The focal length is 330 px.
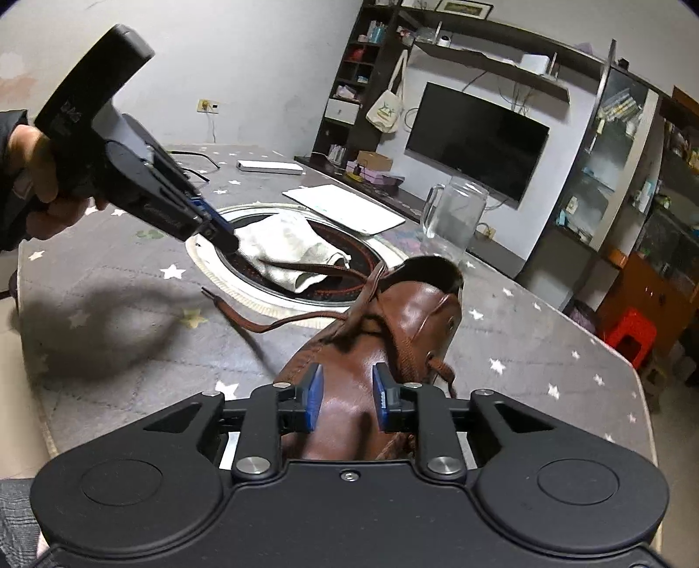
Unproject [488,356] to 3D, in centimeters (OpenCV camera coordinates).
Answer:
(15.7, 7.6, 34.1)

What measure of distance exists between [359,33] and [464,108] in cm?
113.0

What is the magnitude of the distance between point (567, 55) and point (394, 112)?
1.486 metres

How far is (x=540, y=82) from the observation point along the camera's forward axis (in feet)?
5.133

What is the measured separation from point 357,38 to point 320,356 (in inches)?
115.34

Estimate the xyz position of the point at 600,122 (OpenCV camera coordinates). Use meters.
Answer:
(1.450, -0.968, 1.278)

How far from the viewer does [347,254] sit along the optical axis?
1.508 ft

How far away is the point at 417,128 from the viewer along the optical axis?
7.788ft

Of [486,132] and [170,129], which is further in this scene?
[486,132]

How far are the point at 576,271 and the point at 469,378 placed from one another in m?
2.114

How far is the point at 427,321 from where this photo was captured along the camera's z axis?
196 millimetres

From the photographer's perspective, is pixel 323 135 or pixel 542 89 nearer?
pixel 542 89

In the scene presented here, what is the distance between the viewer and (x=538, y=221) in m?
2.020

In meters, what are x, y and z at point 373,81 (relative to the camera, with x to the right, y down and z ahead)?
(0.185, -1.655, 2.203)

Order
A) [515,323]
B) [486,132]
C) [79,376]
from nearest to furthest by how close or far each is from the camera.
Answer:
[79,376] < [515,323] < [486,132]

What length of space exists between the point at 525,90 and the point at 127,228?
2.514 meters

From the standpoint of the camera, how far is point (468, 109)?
6.786ft

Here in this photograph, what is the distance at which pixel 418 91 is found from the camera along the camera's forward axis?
2281 mm

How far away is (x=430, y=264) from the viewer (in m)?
0.303

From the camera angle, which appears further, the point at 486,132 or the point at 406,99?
the point at 406,99

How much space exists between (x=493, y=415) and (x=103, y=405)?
0.218 m

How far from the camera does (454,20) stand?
5.554 feet

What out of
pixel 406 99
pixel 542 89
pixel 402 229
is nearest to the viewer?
pixel 402 229
